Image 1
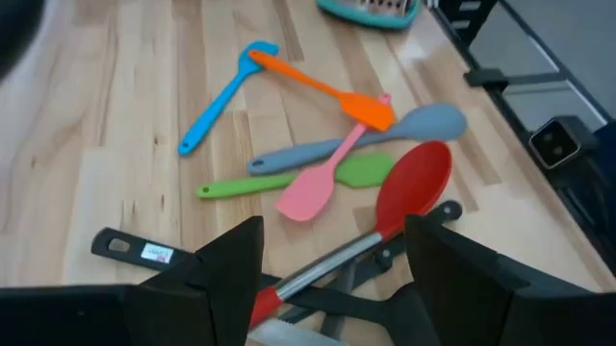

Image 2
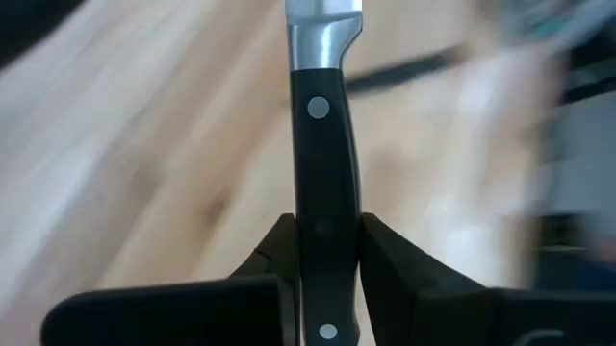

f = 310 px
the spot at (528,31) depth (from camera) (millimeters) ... 413
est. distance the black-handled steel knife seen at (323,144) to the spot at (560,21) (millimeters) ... 482
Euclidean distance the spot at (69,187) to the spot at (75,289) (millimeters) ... 55
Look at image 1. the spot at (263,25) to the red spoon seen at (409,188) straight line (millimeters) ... 333
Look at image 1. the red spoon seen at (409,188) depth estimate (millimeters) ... 306
